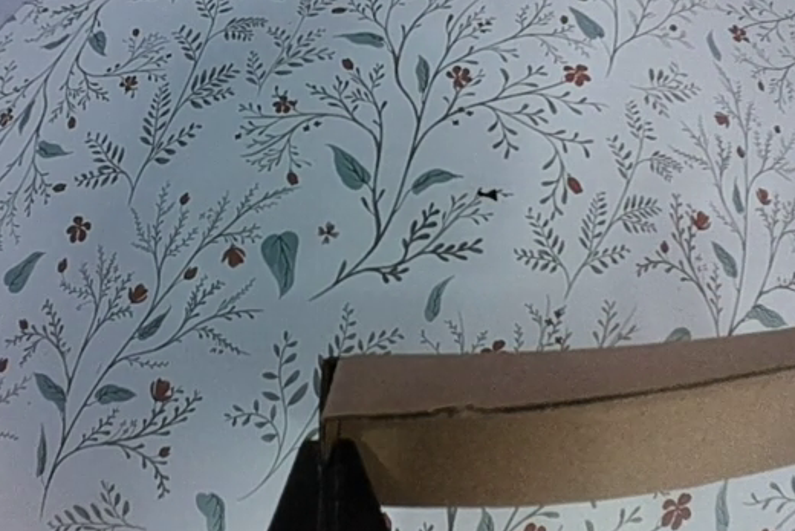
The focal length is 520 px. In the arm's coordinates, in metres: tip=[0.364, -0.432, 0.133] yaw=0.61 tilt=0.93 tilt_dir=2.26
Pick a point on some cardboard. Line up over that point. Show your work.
Cardboard: pixel (572, 424)
Where the gripper would land: (362, 456)
Error right in the image: about 0.048 m
Error up in the image: about 0.004 m
Image right, in the arm's axes = (cos(yaw), sin(yaw)) = (cos(0.61), sin(0.61)) = (0.820, 0.573)
Image up, in the arm's axes = (-sin(yaw), cos(yaw)) = (-0.573, 0.820)
Move = error right * image right + error up * image up = 0.048 * (0.820, 0.573) + 0.004 * (-0.573, 0.820) = (0.037, 0.031) m
Target = tip + move = (0.364, -0.432) + (0.037, 0.031) = (0.401, -0.401) m
Length of the move = sqrt(0.037^2 + 0.031^2) = 0.048 m
Lined up to begin with (within 0.02 m)? 0.048 >= 0.02, so no
